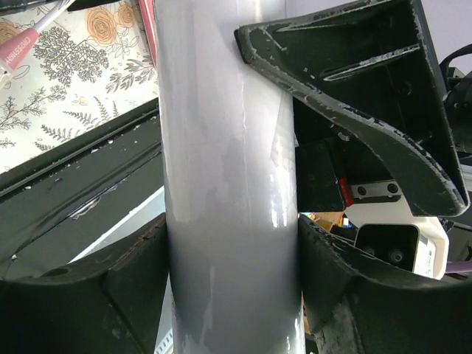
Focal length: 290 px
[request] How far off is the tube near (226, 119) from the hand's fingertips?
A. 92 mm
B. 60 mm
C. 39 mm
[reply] B
